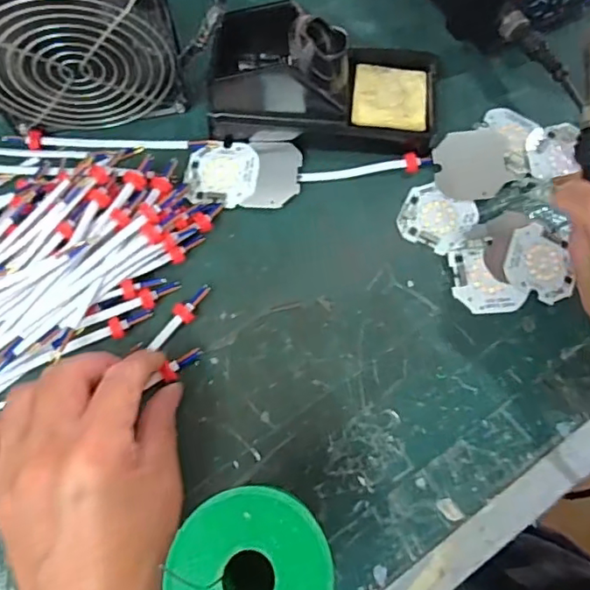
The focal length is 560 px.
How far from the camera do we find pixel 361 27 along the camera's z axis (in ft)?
1.354

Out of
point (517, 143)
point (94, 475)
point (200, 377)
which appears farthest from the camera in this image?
point (517, 143)

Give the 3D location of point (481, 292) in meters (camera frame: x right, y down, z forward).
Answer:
(0.116, -0.002, 0.347)

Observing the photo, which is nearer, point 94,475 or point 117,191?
point 94,475

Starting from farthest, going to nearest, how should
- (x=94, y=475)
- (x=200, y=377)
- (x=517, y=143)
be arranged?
(x=517, y=143)
(x=200, y=377)
(x=94, y=475)

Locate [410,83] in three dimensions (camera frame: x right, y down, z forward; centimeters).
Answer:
(8.0, -14.8, 37.5)

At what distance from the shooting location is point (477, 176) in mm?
366

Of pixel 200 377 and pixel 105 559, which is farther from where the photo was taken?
pixel 200 377

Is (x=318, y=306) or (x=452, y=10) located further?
(x=452, y=10)

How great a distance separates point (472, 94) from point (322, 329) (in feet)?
0.675

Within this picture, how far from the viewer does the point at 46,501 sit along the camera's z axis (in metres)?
0.247

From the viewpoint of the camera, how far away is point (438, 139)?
369 millimetres

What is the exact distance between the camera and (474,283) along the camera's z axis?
1.139 ft

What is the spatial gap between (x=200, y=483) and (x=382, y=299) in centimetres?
14.8

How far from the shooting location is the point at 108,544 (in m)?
0.253

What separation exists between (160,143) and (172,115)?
2.4 cm

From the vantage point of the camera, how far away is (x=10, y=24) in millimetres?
289

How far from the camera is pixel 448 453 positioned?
1.065 feet

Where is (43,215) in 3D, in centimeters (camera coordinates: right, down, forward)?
(-14.5, -4.6, 32.2)

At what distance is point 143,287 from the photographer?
0.335m

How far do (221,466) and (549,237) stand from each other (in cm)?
24.2

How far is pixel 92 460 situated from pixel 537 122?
13.62 inches

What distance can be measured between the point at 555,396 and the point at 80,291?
28.2 cm
